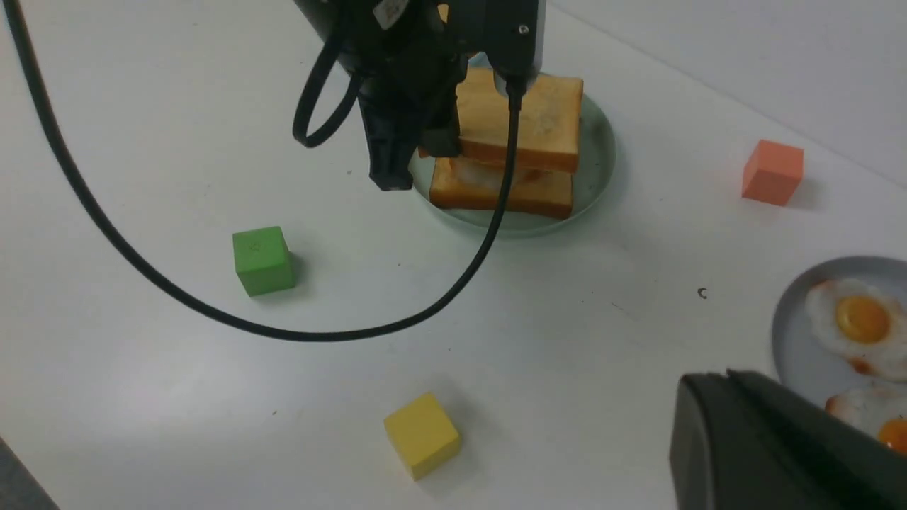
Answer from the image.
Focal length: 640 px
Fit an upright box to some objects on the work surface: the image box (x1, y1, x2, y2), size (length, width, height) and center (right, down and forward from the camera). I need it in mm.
1. green cube: [233, 226, 295, 297]; [37, 36, 35]; [-139, 6, 482] mm
2. orange cube: [742, 140, 804, 206]; [37, 34, 37]; [262, -67, 531] mm

